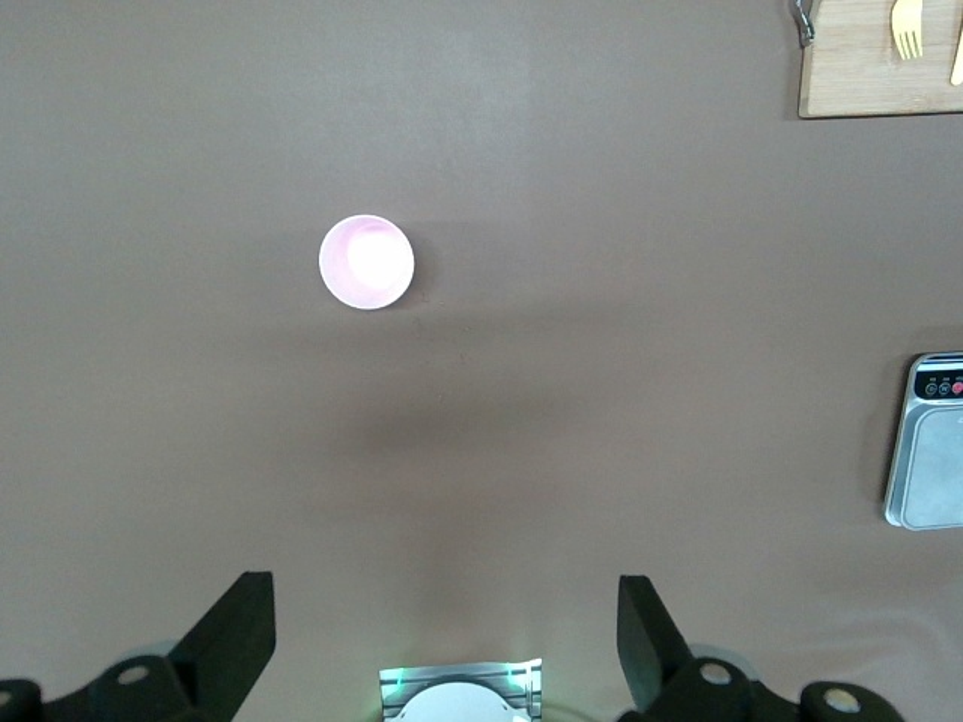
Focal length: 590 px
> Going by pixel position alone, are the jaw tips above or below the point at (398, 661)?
above
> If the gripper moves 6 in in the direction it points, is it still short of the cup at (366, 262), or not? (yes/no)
yes
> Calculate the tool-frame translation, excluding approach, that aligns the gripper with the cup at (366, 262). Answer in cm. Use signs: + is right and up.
-10, 12
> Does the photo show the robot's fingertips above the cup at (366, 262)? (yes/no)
no
